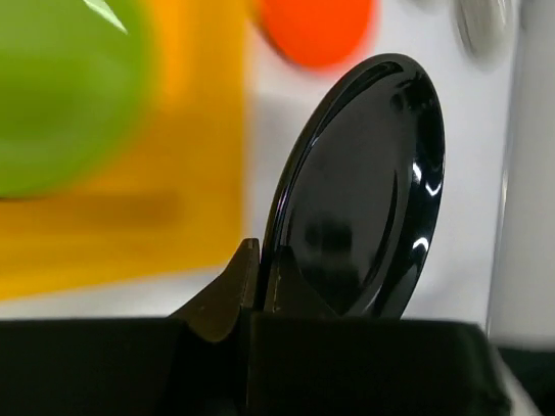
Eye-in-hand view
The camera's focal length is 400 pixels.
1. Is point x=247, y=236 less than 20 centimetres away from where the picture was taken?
nope
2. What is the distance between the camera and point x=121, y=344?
3.3 centimetres
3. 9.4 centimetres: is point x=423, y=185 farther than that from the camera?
yep
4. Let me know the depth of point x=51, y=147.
22.3 centimetres
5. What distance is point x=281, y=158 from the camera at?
35.3 centimetres
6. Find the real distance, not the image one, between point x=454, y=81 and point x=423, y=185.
37.5 centimetres
